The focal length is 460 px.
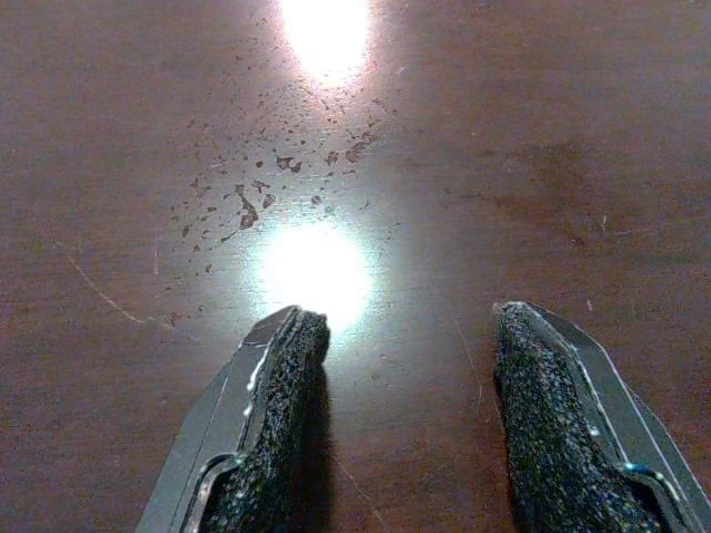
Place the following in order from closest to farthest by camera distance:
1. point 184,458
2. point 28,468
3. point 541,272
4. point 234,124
point 184,458
point 28,468
point 541,272
point 234,124

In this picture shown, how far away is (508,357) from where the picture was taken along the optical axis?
96mm

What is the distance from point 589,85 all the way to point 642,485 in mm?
144

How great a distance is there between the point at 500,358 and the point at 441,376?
15 millimetres

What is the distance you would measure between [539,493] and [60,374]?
4.38 inches

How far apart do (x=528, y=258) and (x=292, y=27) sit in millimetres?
127

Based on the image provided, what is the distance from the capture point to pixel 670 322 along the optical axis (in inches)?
4.54

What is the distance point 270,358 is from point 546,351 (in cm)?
5.0

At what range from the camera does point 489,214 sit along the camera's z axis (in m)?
0.136

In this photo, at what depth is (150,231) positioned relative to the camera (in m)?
0.134

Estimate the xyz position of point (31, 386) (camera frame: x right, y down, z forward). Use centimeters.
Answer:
(-7.9, 2.9, 11.2)

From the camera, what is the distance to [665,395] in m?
0.107

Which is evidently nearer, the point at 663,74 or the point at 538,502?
the point at 538,502

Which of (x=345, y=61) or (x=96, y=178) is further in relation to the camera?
(x=345, y=61)

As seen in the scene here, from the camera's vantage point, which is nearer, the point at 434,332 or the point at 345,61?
the point at 434,332

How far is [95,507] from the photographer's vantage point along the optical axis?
0.323ft

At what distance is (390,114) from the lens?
155 mm

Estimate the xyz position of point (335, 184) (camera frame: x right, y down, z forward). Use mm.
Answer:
(-6, -25, 140)

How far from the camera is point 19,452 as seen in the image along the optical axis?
0.104 m

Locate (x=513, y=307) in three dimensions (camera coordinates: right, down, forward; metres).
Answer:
(0.035, 0.009, 0.099)

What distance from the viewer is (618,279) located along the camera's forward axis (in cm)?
12.1

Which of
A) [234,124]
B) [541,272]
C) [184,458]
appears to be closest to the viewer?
[184,458]

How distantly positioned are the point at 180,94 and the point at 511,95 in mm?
118
